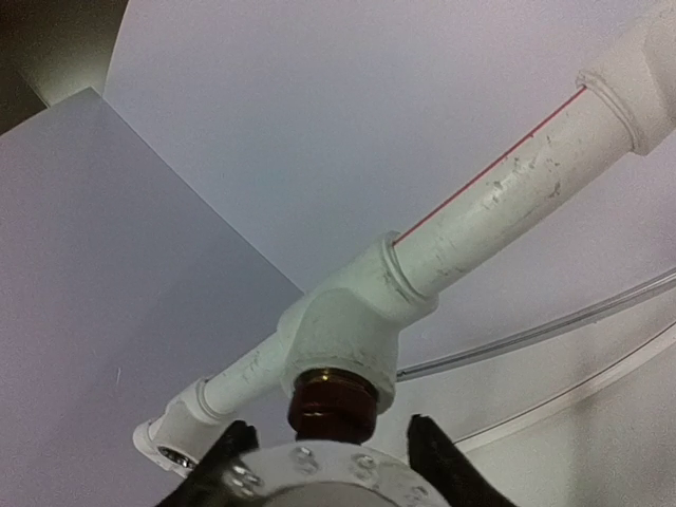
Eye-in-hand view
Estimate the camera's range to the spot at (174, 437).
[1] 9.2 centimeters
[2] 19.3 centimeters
[2] 19.3 centimeters
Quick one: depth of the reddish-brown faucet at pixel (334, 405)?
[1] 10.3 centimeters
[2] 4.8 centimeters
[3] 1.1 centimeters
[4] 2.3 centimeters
[1] 10.3 centimeters
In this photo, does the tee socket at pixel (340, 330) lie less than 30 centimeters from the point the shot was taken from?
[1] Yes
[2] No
[1] Yes
